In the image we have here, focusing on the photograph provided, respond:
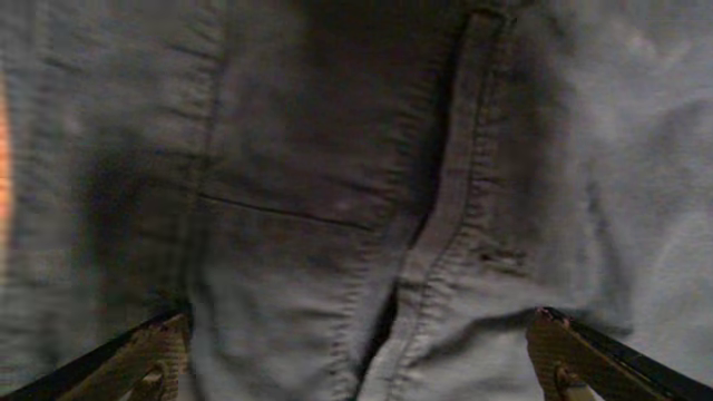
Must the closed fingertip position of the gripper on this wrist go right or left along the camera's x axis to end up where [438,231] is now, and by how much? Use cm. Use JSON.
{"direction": "right", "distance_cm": 3.0}

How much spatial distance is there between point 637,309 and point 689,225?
43mm

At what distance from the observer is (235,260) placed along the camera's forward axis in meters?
0.12

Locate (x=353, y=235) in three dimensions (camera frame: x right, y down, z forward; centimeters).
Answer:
(-0.2, 1.2, 13.0)

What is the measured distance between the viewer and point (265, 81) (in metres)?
0.12

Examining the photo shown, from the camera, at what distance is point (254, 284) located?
0.12 m

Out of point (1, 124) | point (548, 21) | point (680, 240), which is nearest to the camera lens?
point (1, 124)

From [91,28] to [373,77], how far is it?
0.09 metres

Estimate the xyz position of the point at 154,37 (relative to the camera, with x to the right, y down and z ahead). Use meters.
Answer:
(-0.062, -0.049, 0.108)

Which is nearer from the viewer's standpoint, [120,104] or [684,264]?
[120,104]

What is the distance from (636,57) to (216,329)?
0.625 feet

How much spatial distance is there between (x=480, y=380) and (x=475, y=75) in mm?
121

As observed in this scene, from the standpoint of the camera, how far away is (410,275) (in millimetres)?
135

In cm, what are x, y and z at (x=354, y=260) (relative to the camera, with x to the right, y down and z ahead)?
(-0.2, 2.1, 13.1)

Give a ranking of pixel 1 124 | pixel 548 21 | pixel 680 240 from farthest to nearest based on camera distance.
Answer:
pixel 680 240
pixel 548 21
pixel 1 124

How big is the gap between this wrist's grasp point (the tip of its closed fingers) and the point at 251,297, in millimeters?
47

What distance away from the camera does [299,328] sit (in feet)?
0.42

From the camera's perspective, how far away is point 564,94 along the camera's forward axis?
0.14 metres

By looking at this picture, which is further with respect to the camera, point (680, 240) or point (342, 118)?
point (680, 240)

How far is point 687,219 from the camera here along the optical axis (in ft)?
0.52

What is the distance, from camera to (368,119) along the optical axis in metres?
0.13

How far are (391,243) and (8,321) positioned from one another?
0.12m

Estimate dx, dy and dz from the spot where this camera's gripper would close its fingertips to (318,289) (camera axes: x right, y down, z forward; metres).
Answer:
(-0.014, -0.003, 0.033)

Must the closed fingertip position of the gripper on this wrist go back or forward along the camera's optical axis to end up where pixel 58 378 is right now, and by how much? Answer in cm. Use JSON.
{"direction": "back", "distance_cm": 3.6}

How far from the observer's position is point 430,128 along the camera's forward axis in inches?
5.15

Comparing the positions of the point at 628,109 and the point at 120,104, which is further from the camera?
the point at 628,109

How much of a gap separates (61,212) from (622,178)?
20.7cm
